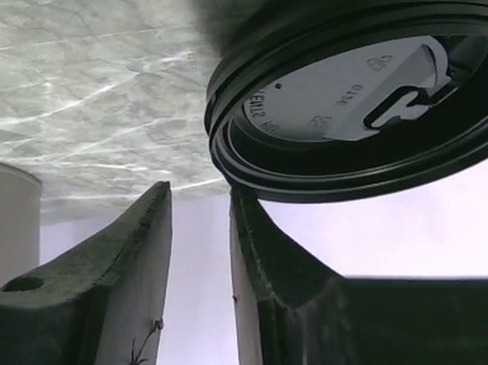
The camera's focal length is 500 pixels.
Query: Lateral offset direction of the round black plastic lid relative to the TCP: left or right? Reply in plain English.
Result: For the round black plastic lid, it's right.
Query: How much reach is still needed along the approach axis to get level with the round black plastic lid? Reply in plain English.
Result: Roughly 0.8 in ahead of the tips.
